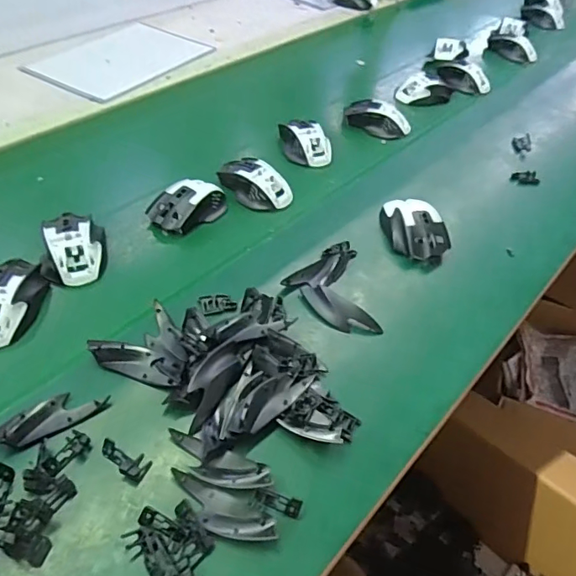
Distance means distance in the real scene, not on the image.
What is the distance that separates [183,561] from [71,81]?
29.91 inches

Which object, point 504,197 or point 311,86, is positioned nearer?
point 504,197

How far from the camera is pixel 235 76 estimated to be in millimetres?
1167

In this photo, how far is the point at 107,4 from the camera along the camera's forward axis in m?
1.04

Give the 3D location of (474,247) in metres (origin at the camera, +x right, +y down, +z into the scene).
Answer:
(0.252, -0.055, 0.696)

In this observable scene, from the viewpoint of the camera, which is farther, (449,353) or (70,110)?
(70,110)

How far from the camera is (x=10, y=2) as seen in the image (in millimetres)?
925

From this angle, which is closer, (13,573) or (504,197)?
(13,573)

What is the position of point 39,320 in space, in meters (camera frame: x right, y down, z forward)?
(-0.269, 0.035, 0.545)

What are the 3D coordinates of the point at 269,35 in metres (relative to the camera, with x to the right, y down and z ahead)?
(-0.037, -0.513, 1.045)

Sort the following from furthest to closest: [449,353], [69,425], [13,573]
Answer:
1. [449,353]
2. [69,425]
3. [13,573]

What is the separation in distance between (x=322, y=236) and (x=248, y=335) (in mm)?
197

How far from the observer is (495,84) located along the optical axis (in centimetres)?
104.1

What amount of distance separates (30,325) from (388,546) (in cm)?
72.8

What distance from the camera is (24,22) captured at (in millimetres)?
964

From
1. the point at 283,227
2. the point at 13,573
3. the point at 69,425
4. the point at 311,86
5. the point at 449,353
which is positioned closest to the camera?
the point at 13,573

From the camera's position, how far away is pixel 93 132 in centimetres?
91.2

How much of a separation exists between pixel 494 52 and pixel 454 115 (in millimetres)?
298

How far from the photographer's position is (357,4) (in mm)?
1170

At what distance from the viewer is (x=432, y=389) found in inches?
21.37

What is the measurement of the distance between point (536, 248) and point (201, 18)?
0.81 m

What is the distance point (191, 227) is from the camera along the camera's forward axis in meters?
0.66

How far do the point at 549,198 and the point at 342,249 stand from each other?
1.208 feet
